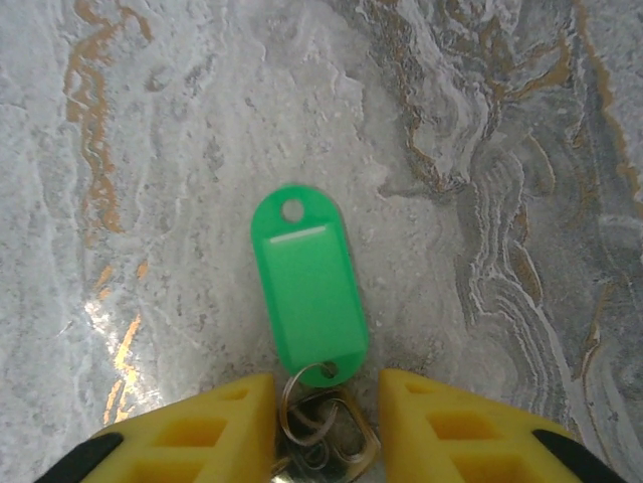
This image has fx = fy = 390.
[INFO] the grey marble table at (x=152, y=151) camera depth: 97 millimeters
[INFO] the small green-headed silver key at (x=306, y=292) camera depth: 95 millimeters
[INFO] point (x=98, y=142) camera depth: 96 millimeters
